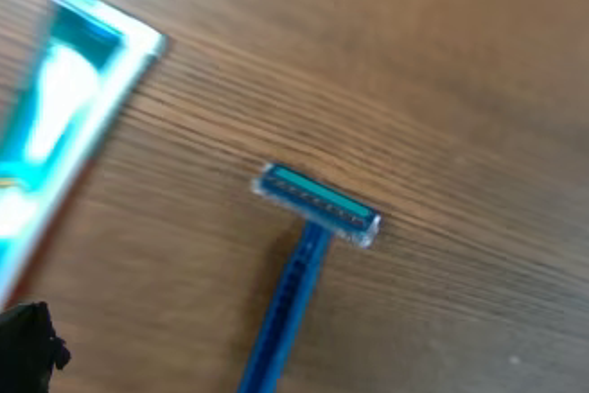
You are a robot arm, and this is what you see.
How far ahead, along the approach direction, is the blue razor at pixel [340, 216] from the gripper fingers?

95 mm

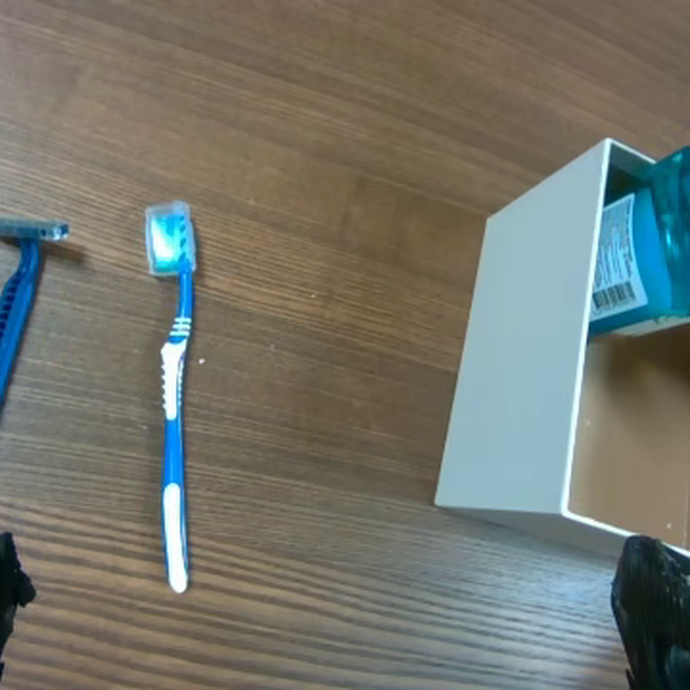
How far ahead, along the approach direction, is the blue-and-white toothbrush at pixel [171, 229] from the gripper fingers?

234 mm

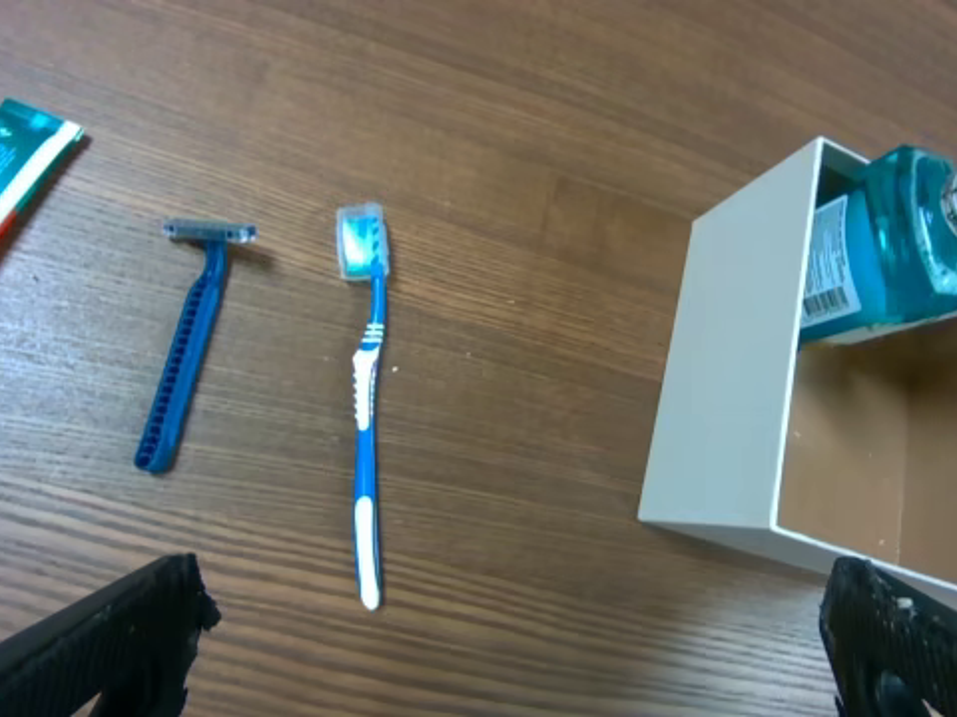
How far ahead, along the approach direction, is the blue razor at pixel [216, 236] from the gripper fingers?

210 mm

